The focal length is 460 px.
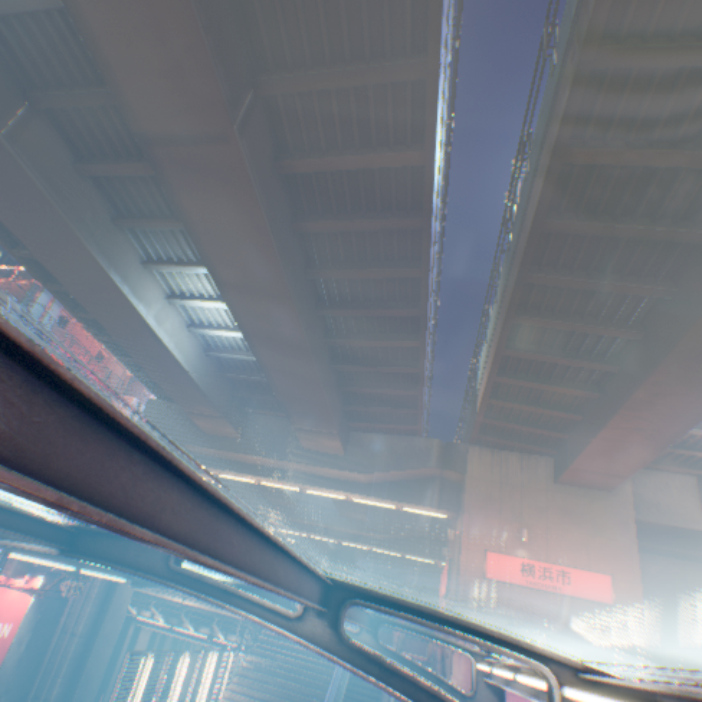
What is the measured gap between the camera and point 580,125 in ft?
30.4

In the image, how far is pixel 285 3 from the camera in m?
8.04

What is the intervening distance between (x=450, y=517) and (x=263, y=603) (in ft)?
61.8

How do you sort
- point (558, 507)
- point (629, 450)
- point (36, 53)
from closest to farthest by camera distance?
point (36, 53)
point (629, 450)
point (558, 507)

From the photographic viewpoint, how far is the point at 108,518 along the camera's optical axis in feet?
4.55

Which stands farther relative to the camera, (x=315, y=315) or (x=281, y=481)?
(x=281, y=481)

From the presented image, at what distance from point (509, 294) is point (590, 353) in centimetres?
367

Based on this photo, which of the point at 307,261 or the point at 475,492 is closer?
the point at 307,261

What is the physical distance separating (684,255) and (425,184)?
604cm

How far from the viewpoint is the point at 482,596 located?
18.0m

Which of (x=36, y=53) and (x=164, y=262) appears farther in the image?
(x=164, y=262)

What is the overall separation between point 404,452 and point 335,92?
53.1 ft

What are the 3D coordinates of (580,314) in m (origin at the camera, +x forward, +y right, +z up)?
(13.49, 6.30, 0.98)

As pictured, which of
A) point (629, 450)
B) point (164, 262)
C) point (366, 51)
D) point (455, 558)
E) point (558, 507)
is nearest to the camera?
point (366, 51)

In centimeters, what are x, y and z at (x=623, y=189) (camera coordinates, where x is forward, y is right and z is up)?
(1012, 552, 328)

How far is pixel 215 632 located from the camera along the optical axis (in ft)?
78.8

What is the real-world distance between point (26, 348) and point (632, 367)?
14971 millimetres

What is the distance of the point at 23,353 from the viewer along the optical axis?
1071 mm

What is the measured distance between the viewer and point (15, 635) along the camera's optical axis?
692 inches

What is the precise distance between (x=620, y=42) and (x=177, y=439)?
74.0 ft

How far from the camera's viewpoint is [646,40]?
784cm

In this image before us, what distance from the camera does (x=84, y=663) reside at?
759 inches

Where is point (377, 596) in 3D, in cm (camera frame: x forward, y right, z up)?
(531, 29, -288)
